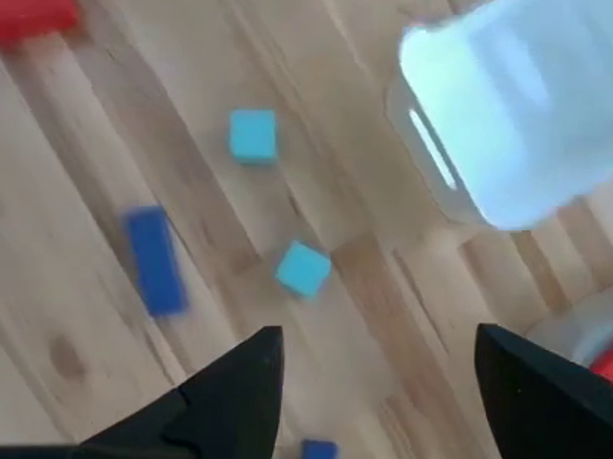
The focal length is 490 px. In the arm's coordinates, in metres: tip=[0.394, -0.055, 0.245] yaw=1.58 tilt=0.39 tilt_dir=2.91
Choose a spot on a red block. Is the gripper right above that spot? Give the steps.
Red block: pixel (9, 15)
Spot straight below the gripper: (320, 294)
Offset right in the image: about -0.203 m
Offset up in the image: about 0.179 m
Image right, in the arm's axes = (cos(yaw), sin(yaw)) = (cos(1.58), sin(1.58)) = (-0.009, 1.000)
Image up, in the arm's axes = (-sin(yaw), cos(yaw)) = (-1.000, -0.009)
Move = offset right * image right + offset up * image up = -0.203 * (-0.009, 1.000) + 0.179 * (-1.000, -0.009) = (-0.177, -0.205) m
Goal = tip + move = (0.394, -0.055) + (-0.177, -0.205) = (0.217, -0.260) m
Length of the move = sqrt((-0.177)^2 + (-0.205)^2) = 0.271 m
Lined up (within 0.02 m)? 0.271 >= 0.02, so no
